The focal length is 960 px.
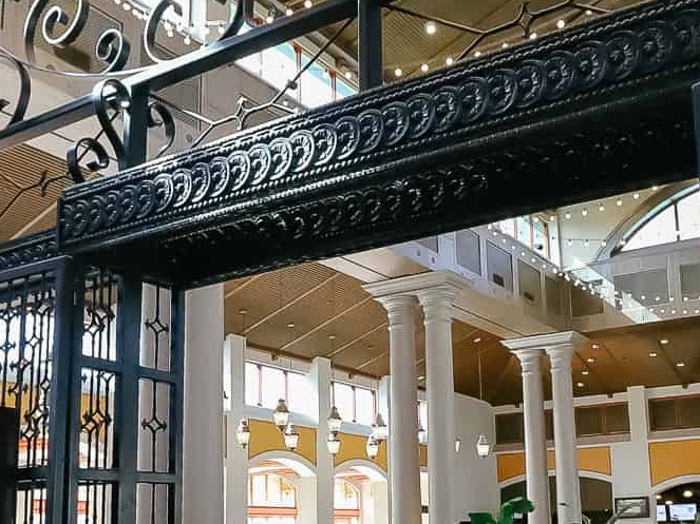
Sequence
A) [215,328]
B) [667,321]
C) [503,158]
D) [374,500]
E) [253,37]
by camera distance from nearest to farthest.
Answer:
[503,158]
[253,37]
[215,328]
[667,321]
[374,500]

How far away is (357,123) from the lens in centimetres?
268

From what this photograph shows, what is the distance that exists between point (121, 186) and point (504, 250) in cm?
1209

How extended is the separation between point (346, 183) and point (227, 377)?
13987mm

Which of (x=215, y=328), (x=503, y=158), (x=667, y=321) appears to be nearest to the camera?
(x=503, y=158)

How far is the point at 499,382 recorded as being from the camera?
24514 millimetres

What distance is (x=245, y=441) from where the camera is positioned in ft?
47.1

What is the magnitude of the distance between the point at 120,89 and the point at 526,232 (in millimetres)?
14811

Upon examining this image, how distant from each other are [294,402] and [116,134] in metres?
16.3

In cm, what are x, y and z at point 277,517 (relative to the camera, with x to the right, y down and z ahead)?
(-147, 521, 1912)

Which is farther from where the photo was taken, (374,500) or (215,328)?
(374,500)

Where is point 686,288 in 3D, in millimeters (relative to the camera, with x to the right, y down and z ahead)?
(6067, 501, 17111)

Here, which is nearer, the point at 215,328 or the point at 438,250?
the point at 215,328

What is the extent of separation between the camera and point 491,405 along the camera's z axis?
2580 centimetres

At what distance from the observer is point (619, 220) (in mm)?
19541

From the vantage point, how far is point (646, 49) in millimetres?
2207

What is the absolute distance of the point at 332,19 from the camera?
9.32 feet

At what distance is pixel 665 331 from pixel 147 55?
57.4 ft

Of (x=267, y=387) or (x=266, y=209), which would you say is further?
(x=267, y=387)

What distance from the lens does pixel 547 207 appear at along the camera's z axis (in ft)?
9.09

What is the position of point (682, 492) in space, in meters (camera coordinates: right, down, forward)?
(8.01, 5.56, 22.29)

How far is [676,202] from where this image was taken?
18.8 meters

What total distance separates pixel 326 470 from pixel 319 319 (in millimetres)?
3144
